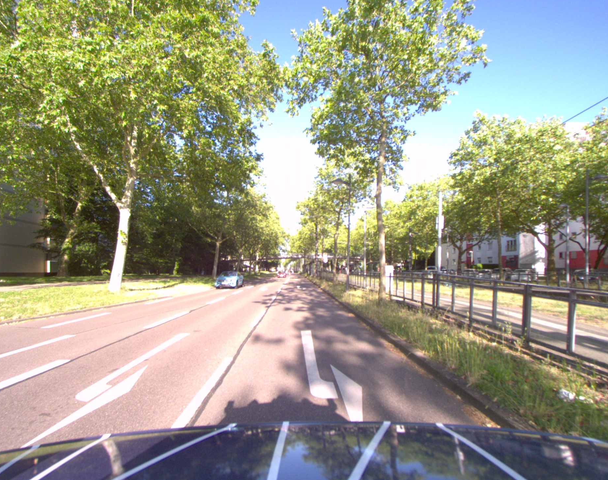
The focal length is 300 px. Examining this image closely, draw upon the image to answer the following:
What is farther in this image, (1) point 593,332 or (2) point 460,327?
(1) point 593,332

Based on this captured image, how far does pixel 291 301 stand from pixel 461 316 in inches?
337

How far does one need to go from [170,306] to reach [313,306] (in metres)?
6.85

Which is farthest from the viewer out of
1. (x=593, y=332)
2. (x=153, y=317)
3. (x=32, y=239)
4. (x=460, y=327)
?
(x=32, y=239)

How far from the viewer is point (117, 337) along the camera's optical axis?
733cm

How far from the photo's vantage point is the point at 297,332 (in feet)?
24.9

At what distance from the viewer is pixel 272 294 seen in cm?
1918

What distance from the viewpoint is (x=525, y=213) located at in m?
31.9

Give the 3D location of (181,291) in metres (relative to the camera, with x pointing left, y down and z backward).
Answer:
(8.77, 3.72, -20.51)

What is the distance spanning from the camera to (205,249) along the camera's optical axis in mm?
49722

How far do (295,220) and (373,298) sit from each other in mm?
24140

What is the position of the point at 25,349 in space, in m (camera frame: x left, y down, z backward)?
(6.34, 2.46, -6.15)

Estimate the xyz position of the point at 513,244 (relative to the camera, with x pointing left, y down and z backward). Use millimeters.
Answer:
(-37224, 1033, -56384)

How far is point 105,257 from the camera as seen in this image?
29.6 metres

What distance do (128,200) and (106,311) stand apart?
22.0 feet

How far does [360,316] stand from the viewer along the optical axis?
360 inches

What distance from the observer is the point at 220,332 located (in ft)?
25.7

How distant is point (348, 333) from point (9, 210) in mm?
31808

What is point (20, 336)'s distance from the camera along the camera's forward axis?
7363 mm

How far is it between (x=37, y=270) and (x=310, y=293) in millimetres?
33875

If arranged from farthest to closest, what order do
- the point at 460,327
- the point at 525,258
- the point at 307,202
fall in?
the point at 525,258 → the point at 307,202 → the point at 460,327

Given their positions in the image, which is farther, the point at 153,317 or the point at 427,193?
the point at 427,193
